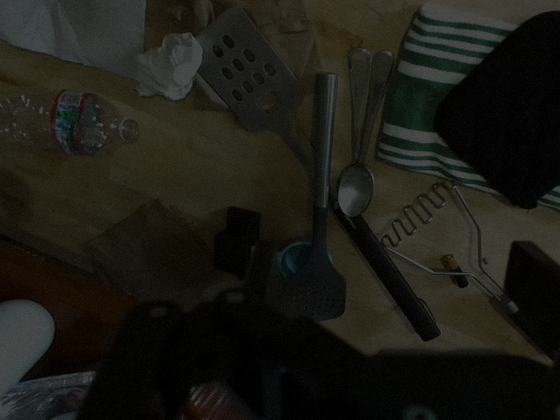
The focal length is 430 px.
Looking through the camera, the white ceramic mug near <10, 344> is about 475 mm away.
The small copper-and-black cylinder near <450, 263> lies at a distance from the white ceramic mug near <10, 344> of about 516 mm.
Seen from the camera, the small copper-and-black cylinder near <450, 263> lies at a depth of 542 mm.
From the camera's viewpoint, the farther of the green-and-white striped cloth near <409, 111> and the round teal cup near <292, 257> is the round teal cup.
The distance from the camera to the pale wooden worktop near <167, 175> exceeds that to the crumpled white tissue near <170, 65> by 115 mm.
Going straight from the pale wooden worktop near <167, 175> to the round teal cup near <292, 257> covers 203 mm.
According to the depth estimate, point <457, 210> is 511 mm from the camera.
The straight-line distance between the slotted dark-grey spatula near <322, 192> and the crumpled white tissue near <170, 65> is 222 mm.
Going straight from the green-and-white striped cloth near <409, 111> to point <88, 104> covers 377 mm.
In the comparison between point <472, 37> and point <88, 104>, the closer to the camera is point <472, 37>.
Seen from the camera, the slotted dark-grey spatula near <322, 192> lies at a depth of 516 mm.
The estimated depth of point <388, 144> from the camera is 486 mm.
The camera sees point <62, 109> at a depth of 536 mm.
